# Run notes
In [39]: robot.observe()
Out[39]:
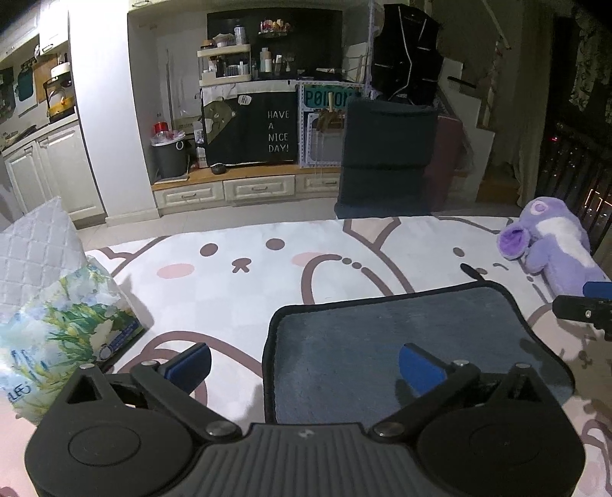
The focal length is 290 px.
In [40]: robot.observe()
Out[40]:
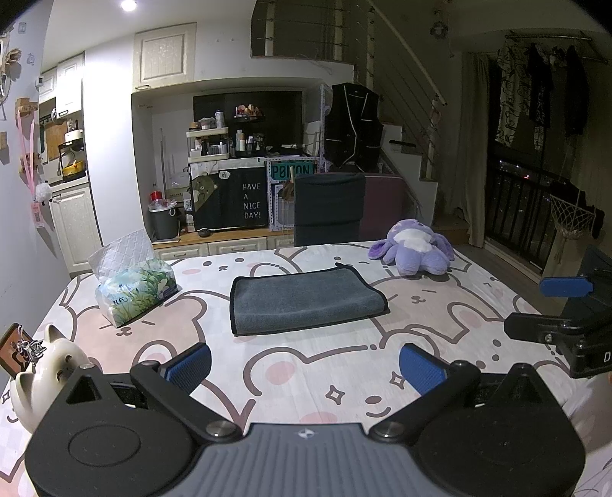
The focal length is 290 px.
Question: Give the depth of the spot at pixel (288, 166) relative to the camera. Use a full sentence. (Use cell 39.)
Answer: The spot at pixel (288, 166) lies at roughly 1866 mm from the camera.

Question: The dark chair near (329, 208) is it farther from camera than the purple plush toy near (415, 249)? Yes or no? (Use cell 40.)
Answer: Yes.

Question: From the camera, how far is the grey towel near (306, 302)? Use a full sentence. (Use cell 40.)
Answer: The camera sees the grey towel near (306, 302) at a depth of 573 mm.

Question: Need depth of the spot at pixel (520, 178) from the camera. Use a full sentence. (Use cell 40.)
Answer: The spot at pixel (520, 178) sits 2185 mm from the camera.

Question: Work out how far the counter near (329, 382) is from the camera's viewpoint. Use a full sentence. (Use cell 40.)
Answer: The counter near (329, 382) lies at roughly 411 mm from the camera.

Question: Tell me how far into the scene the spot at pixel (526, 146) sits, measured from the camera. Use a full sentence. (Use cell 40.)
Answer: In camera coordinates, the spot at pixel (526, 146) has a depth of 1941 mm.

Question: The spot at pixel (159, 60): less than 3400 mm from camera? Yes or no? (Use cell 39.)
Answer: Yes.

